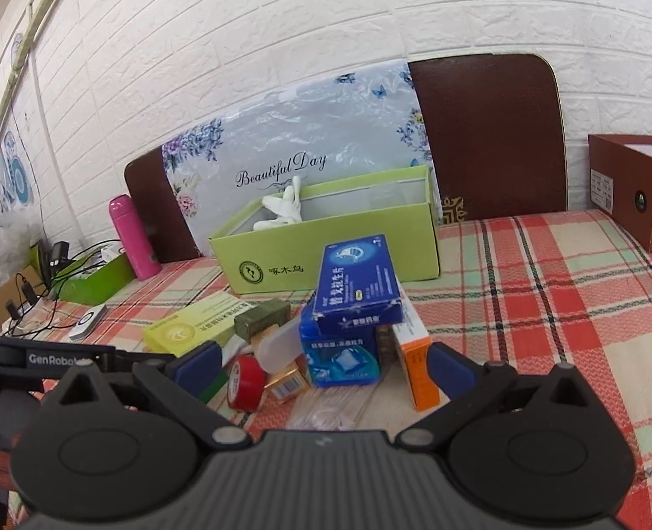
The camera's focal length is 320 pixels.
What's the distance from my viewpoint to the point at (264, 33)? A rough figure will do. 414 mm.
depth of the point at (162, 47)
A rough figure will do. 462 mm.
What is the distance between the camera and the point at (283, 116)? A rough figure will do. 457 mm.
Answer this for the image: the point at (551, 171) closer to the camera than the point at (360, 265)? No.
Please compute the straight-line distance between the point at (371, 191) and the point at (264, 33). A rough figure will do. 318 mm.
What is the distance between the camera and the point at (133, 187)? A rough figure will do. 634 mm.
